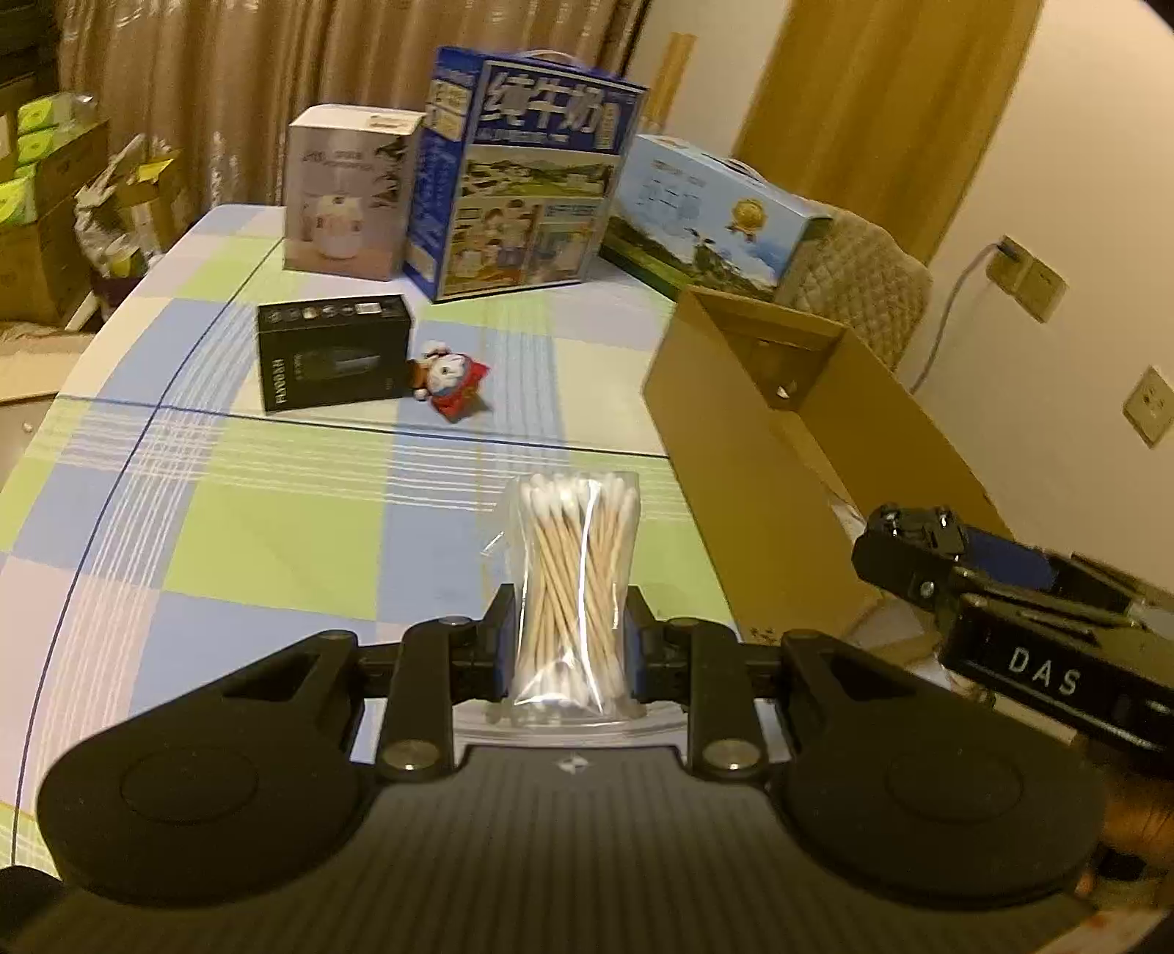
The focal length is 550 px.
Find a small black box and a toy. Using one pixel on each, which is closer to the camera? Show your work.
Small black box: pixel (332, 349), depth: about 39.0 cm
Toy: pixel (446, 379), depth: about 43.5 cm
Comparison: 39.0 < 43.5
Closer: small black box
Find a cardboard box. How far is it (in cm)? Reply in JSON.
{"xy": [523, 147], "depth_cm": 49.4}
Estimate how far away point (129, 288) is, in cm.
82.2
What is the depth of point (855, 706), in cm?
6.5
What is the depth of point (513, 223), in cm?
56.3
